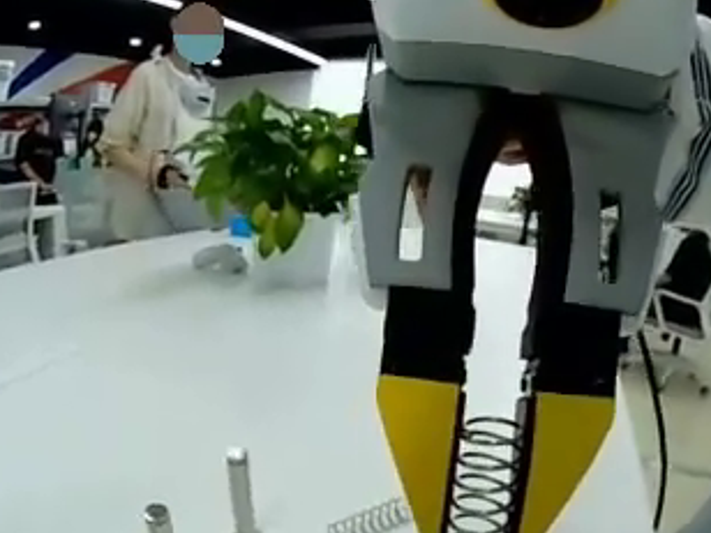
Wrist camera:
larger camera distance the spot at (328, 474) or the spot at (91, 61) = The spot at (91, 61).
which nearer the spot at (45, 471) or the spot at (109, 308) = The spot at (45, 471).
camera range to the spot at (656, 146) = 113 millimeters.
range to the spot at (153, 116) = 1448 millimeters.
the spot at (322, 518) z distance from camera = 259 millimeters.
